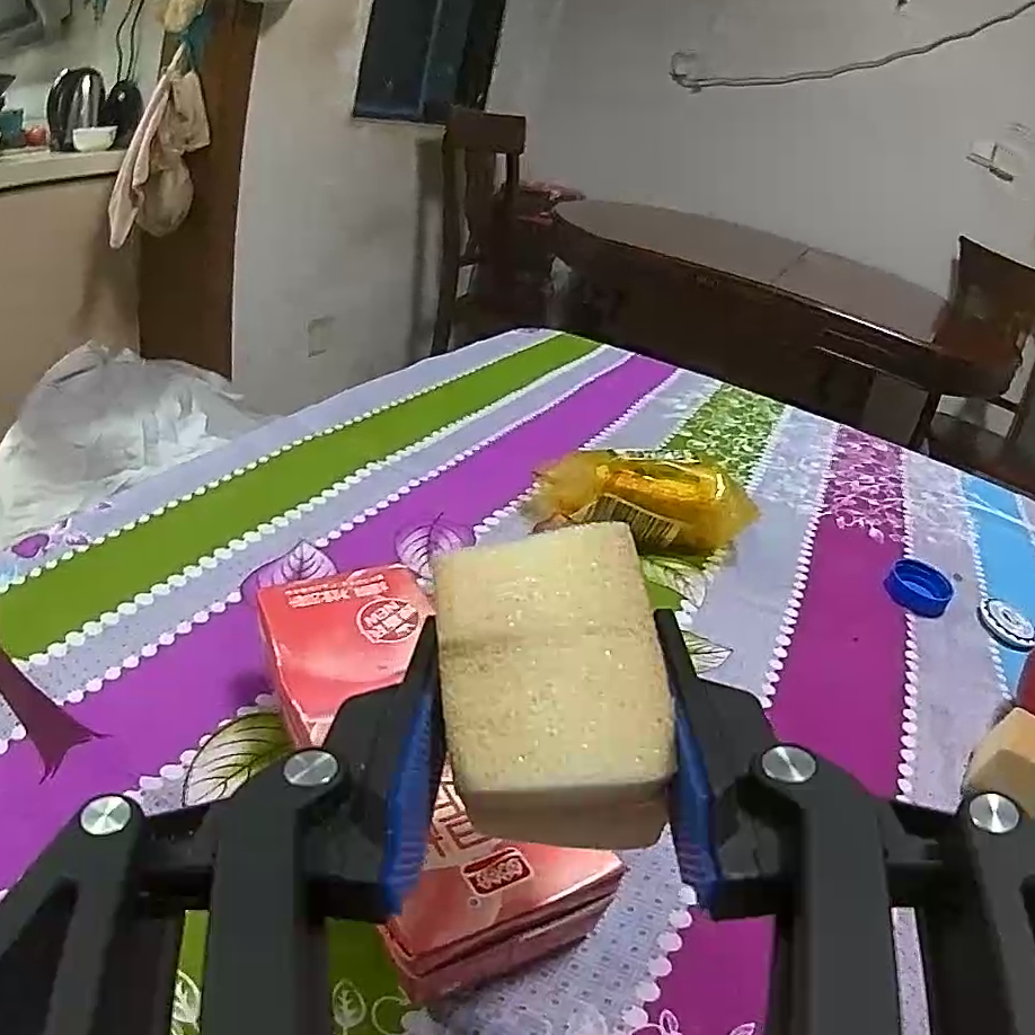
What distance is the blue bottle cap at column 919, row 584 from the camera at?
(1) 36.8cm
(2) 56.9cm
1
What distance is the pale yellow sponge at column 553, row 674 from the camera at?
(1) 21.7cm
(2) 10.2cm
2
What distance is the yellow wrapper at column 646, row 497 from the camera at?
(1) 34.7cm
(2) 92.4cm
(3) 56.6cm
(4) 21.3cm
1
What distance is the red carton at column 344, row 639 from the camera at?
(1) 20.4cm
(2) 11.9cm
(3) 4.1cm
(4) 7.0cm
1
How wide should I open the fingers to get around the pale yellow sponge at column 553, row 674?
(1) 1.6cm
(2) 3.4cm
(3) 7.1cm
2
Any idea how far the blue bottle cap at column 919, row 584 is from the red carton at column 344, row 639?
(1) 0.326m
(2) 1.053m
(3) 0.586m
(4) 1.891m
1
